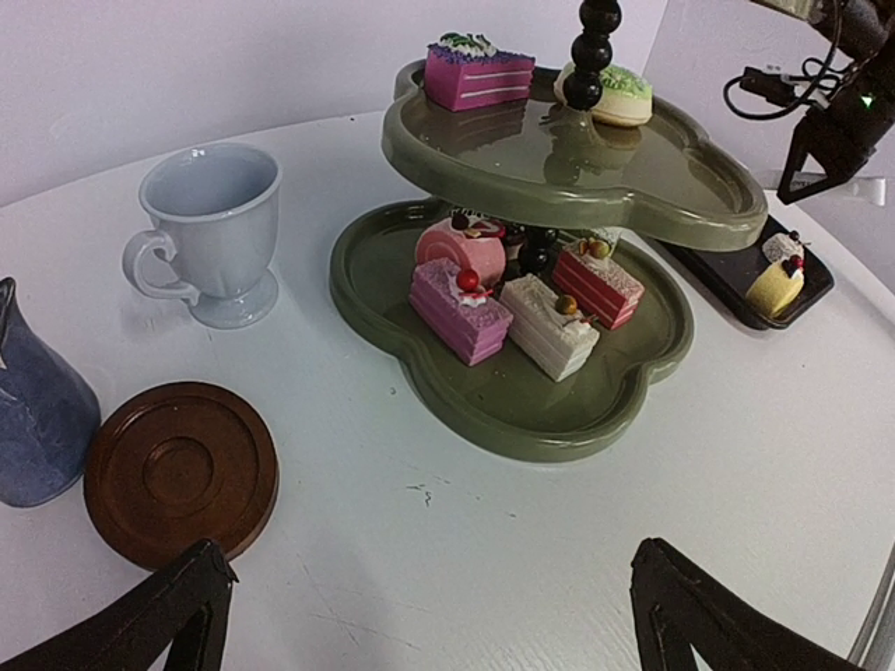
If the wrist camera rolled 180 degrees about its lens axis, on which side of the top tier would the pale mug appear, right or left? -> Right.
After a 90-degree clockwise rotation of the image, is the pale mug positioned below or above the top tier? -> Above.
